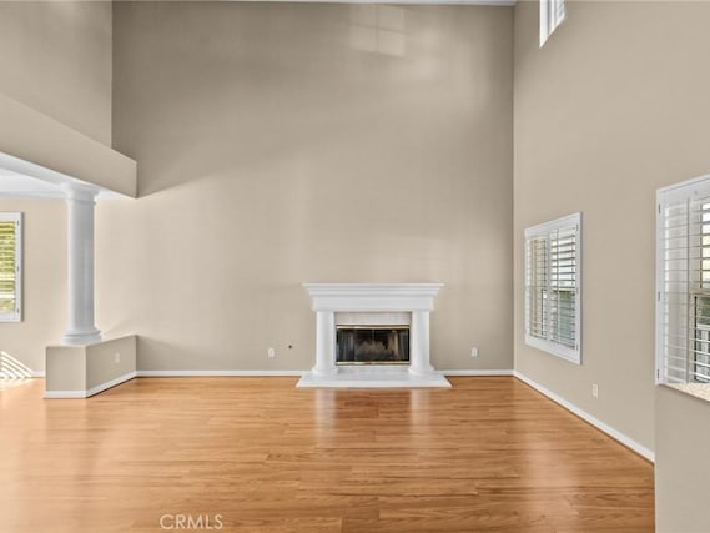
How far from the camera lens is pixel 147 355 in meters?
6.39

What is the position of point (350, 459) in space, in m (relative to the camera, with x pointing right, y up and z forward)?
(-0.04, -1.45, 3.42)

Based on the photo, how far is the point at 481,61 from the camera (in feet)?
21.0

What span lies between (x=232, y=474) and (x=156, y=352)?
371 cm

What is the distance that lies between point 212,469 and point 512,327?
449cm

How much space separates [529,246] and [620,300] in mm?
2079

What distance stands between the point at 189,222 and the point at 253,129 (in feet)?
5.21

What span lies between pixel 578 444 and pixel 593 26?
3.74 meters

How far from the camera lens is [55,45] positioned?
213 inches

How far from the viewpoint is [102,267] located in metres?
6.40

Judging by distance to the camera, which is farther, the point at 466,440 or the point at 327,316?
the point at 327,316

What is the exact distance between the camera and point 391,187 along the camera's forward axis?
6.38 metres

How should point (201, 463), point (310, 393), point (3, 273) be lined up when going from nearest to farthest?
point (201, 463) → point (310, 393) → point (3, 273)

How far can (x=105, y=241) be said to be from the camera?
6403mm

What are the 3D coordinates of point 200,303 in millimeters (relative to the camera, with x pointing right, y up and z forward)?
(-2138, -518, 6377)

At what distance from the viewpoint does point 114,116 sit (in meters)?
6.44

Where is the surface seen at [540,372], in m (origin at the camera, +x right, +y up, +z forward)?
(2.23, -1.27, 5.37)

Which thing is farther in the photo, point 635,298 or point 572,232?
point 572,232

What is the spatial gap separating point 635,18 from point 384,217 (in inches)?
142

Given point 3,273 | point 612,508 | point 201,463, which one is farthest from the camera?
point 3,273

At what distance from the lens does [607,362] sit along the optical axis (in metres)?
3.94

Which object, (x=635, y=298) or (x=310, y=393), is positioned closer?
(x=635, y=298)

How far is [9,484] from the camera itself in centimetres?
313
